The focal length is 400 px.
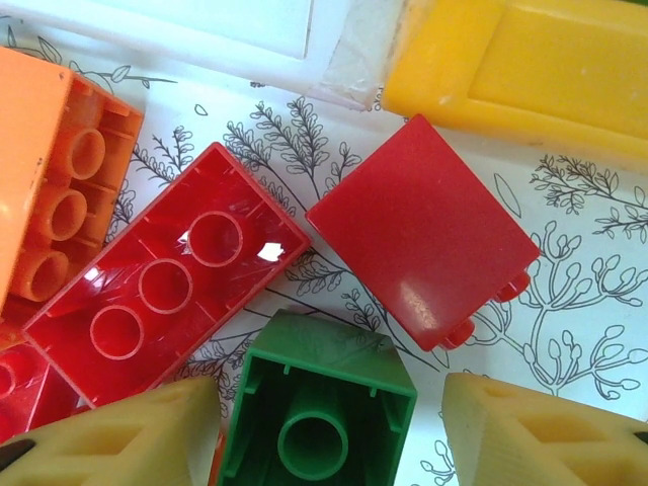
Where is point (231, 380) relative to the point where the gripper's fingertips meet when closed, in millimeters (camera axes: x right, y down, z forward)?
(-29, 4, 21)

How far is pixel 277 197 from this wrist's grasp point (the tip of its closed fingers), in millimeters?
54

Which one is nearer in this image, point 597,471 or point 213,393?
point 597,471

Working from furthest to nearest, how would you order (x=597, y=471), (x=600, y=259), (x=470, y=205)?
(x=600, y=259) → (x=470, y=205) → (x=597, y=471)

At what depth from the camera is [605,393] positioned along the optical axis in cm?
11.2

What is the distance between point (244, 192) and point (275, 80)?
27 mm

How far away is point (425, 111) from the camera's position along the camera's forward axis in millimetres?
81

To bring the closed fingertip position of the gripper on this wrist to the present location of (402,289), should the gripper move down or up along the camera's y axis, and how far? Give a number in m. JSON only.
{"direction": "up", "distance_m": 0.026}

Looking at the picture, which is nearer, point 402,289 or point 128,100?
point 402,289

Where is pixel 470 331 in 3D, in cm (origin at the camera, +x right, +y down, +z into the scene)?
(3.1, 1.9, 8.5)

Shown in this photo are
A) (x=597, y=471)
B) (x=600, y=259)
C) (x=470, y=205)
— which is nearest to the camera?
(x=597, y=471)

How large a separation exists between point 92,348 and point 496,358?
0.350 ft

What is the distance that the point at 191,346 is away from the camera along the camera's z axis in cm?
9.2

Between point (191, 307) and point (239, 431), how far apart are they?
3.0 cm

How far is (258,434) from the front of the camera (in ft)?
0.29

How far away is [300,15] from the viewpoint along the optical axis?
75 mm

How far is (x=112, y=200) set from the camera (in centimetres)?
11.0

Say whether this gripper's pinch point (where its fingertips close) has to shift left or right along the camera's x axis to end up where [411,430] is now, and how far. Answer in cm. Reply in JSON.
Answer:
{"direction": "right", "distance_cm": 2.3}

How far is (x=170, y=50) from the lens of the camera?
0.08 meters

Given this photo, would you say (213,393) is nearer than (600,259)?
Yes

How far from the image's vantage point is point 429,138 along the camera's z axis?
79 mm

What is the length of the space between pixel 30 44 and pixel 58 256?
66 millimetres

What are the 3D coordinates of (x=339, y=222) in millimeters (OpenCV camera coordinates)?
(3, -4, 81)

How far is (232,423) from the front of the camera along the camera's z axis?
7.2 cm

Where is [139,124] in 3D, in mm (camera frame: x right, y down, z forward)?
(-53, -33, 110)

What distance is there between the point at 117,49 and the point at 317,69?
69 mm

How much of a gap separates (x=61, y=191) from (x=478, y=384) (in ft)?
0.33
